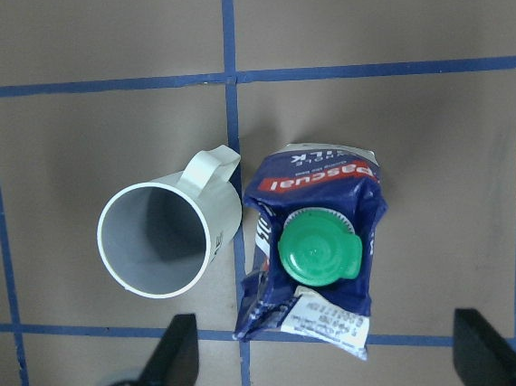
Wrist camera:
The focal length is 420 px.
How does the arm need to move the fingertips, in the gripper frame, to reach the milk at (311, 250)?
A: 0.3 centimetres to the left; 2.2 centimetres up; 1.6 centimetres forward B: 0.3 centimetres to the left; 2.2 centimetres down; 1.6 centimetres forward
A: 0.3 centimetres to the left; 2.2 centimetres up; 1.6 centimetres forward
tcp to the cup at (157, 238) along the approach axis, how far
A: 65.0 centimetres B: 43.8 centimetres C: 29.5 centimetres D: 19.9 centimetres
D: 19.9 centimetres
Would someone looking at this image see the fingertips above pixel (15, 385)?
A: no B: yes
B: yes
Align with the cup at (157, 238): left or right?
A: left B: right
A: left
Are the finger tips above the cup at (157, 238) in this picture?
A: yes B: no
B: no
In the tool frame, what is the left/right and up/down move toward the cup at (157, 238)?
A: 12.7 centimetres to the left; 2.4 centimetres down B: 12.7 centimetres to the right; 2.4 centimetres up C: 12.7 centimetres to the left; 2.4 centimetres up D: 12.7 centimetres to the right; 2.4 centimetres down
A: 12.7 centimetres to the left; 2.4 centimetres down
